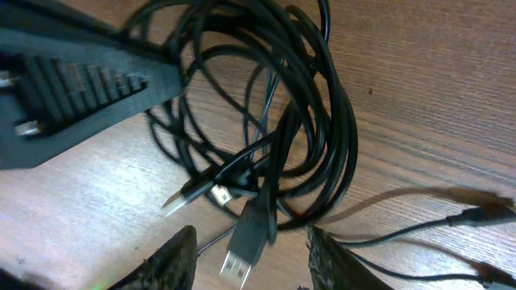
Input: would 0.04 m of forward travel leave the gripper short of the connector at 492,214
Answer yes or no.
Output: Yes.
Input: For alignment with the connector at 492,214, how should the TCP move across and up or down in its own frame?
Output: You'd move 5.6 in to the right and 1.3 in down.
